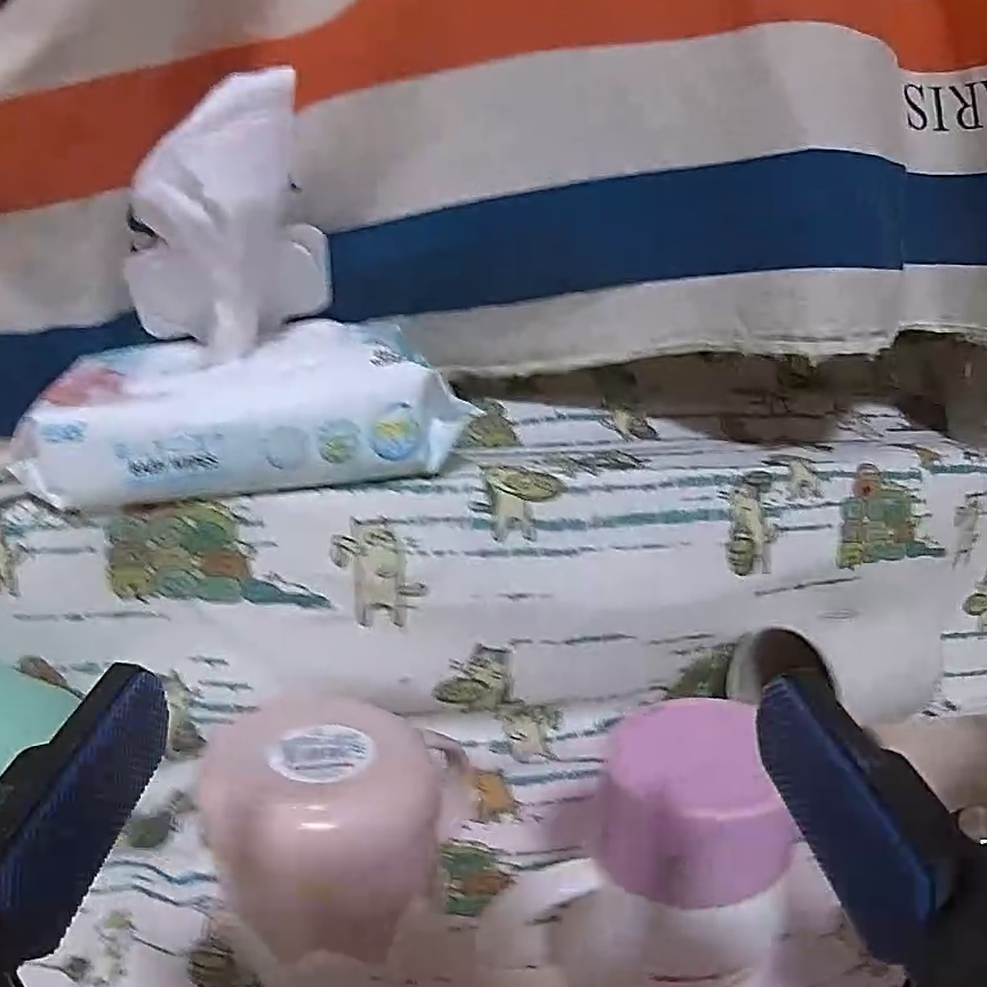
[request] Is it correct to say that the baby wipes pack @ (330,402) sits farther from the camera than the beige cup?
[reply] yes
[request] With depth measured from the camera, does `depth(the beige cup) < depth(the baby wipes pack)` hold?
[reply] yes
